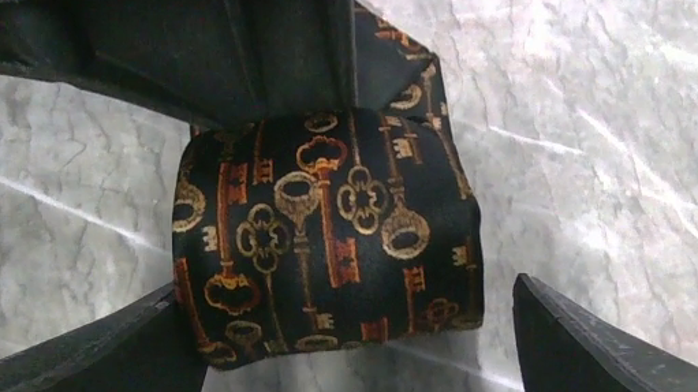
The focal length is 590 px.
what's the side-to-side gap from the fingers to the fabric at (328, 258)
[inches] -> Left: 0.2 inches
